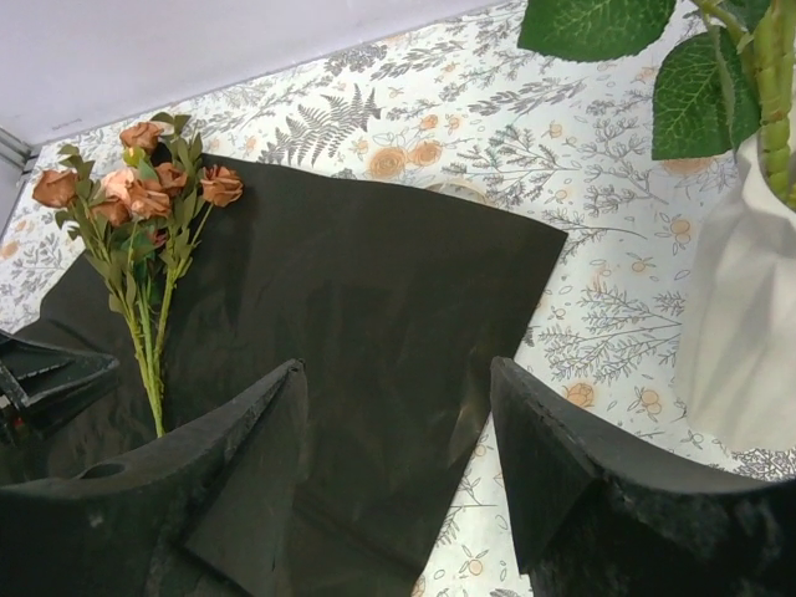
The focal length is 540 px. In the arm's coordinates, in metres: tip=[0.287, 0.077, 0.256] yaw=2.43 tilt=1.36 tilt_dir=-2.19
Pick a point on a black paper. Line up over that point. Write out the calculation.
Black paper: at (371, 279)
Spot straight below the gripper: (546, 487)
Gap right in the picture ~ -0.125 m
Gap up in the picture ~ 0.176 m
Picture right, in the arm's axes = (cos(yaw), sin(yaw)) = (cos(2.43), sin(2.43)) = (-0.757, 0.653)
Picture up, in the arm's axes = (-sin(yaw), cos(yaw)) = (-0.653, -0.757)
Move = gap right * picture right + gap up * picture up = -0.125 * (-0.757, 0.653) + 0.176 * (-0.653, -0.757) = (-0.020, -0.215) m
Target = tip + move = (0.287, 0.077) + (-0.020, -0.215) = (0.267, -0.138) m
Distance to move = sqrt((-0.020)**2 + (-0.215)**2) = 0.216 m
Lined up before the move (within 0.02 m)? 0.216 >= 0.02, so no
